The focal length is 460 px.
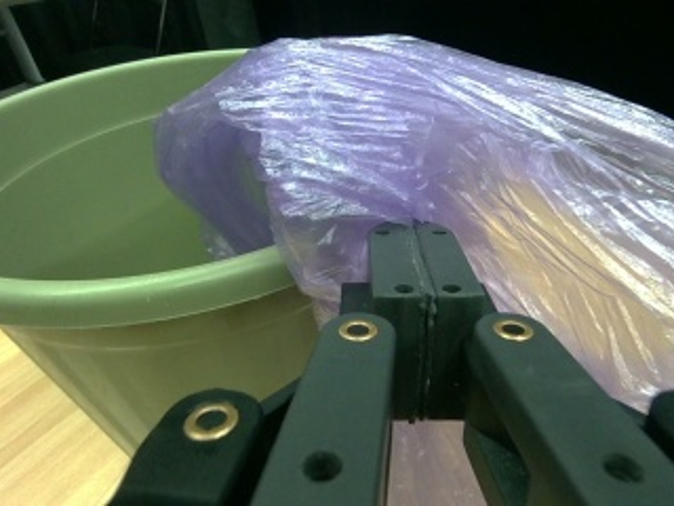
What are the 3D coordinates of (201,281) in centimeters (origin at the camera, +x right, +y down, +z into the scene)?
(-3.3, 0.7, 11.5)

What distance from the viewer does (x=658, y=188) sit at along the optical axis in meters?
0.116

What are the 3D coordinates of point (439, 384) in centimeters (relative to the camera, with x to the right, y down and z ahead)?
(1.9, 2.5, 8.5)

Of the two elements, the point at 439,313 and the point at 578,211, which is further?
the point at 578,211

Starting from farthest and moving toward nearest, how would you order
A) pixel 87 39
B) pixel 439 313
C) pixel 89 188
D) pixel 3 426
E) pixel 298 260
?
pixel 87 39 → pixel 3 426 → pixel 89 188 → pixel 298 260 → pixel 439 313

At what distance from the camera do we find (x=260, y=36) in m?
1.426

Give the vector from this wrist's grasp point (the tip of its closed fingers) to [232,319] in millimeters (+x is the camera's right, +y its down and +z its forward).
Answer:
(-48, 12, 23)

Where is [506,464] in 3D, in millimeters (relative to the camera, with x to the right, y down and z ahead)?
(26, 33, 68)

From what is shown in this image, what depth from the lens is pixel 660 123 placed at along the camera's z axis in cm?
13.1

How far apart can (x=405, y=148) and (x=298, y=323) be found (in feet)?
0.220

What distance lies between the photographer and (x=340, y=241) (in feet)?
0.340

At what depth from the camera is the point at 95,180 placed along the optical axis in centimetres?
26.9

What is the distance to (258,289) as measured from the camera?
4.11 inches

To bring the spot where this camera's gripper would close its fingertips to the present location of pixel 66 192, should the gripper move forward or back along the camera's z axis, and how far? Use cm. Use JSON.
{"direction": "forward", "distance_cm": 14.2}

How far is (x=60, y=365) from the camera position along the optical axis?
15.4cm

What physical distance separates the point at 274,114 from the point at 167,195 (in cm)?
20.3

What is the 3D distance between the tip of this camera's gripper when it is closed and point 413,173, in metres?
0.028

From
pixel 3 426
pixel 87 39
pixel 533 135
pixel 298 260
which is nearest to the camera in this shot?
pixel 298 260

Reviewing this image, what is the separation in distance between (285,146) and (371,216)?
2.8 cm

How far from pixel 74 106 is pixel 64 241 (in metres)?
0.073

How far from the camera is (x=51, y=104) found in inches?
9.66

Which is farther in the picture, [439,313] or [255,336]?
[255,336]

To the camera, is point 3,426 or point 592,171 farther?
point 3,426

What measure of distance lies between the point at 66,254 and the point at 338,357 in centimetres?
23.1

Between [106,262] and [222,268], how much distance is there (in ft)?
0.618

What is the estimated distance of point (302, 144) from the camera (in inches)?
4.49

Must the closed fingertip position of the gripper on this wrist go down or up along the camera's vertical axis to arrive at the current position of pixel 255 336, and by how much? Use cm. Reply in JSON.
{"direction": "down", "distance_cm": 1.8}
